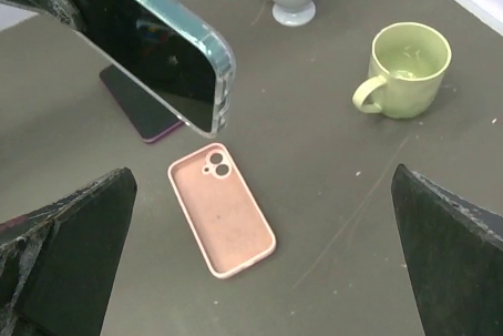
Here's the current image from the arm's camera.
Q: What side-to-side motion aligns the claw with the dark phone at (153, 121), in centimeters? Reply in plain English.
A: In the left-right direction, the dark phone at (153, 121) is displaced from the claw by 15.1 centimeters left.
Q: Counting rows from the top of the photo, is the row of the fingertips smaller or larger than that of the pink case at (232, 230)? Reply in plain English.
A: The row number is smaller for the fingertips.
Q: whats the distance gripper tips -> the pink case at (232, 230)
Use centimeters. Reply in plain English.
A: The gap between the jaw tips and the pink case at (232, 230) is about 34.7 centimeters.
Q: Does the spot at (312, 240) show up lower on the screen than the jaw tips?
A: Yes.
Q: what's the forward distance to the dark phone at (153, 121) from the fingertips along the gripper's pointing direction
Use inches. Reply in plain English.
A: Counting only the direction the gripper points, the dark phone at (153, 121) is ahead of the jaw tips by 10.9 inches.
